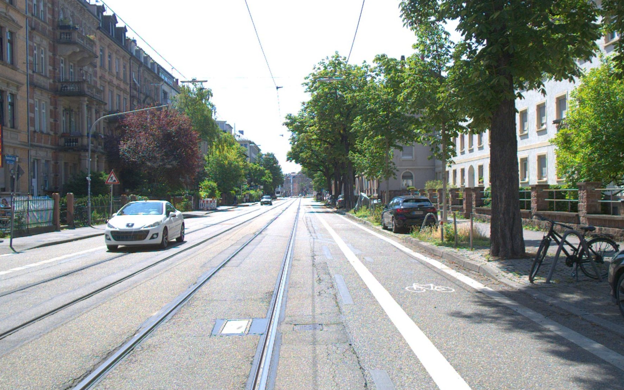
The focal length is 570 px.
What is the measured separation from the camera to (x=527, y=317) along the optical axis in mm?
6865

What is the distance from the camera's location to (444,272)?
35.1 ft

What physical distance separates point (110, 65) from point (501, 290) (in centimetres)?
5089

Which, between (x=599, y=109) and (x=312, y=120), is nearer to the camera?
(x=599, y=109)

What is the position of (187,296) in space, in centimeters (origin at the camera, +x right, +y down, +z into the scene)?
(-181, 141, 832)

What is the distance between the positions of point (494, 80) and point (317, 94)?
41.5 metres

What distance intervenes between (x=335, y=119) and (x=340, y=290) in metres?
51.9

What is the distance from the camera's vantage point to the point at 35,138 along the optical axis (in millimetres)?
37460

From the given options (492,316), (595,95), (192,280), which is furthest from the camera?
(595,95)

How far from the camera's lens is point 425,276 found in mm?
10197

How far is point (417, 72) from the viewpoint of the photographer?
732 inches

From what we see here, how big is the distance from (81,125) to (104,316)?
4109cm

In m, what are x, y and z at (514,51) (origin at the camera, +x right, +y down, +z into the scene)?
(4.24, -2.86, 11.90)

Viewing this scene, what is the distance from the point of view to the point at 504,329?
20.8ft

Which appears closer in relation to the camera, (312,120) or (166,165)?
(166,165)

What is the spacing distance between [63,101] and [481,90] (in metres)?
37.0

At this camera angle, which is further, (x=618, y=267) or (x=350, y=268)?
(x=350, y=268)

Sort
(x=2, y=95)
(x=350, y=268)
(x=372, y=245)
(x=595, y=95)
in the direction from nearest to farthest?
(x=350, y=268) < (x=372, y=245) < (x=595, y=95) < (x=2, y=95)

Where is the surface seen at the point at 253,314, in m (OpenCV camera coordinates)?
(-0.71, 1.39, 6.93)

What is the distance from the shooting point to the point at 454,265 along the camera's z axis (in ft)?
38.5

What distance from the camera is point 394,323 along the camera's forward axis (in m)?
6.54

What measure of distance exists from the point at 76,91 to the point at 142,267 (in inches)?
1297

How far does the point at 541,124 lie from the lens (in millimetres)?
35055
